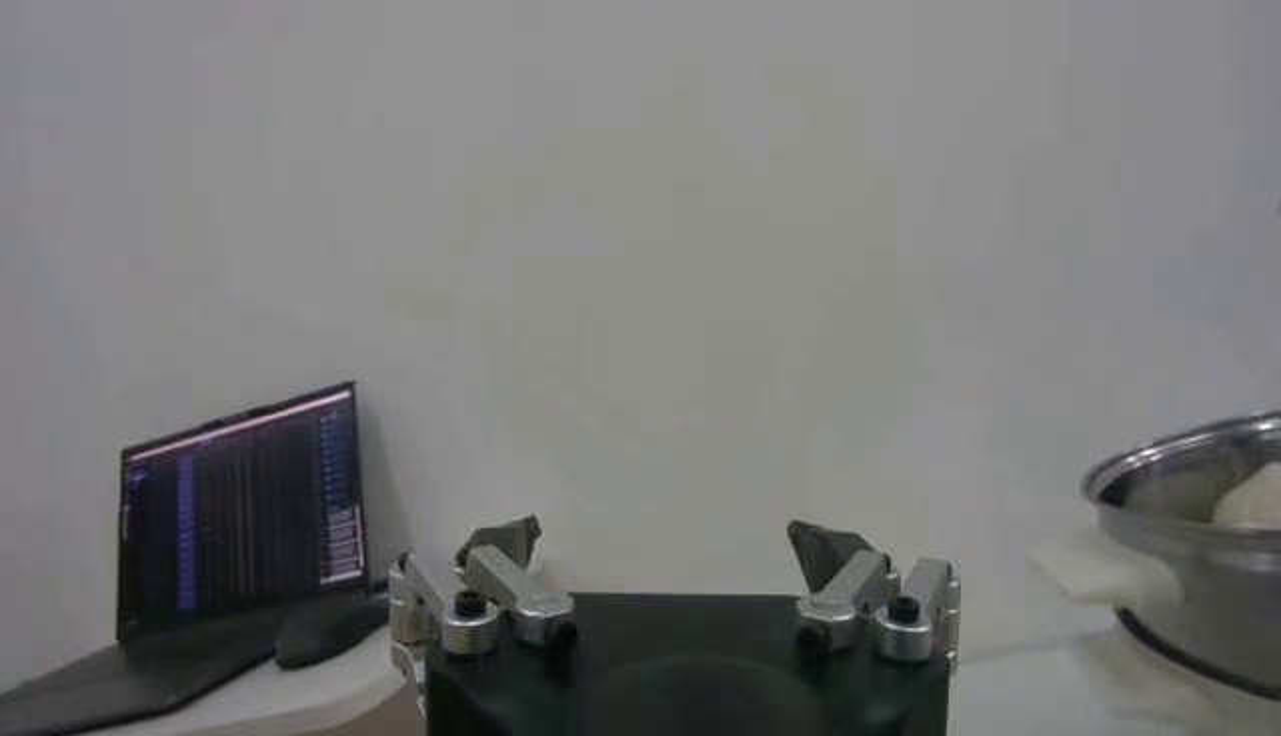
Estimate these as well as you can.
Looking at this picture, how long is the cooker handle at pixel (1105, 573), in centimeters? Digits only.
6.6
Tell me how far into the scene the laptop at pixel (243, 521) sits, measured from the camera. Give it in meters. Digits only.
0.792
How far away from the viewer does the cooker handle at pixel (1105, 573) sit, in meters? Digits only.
0.325
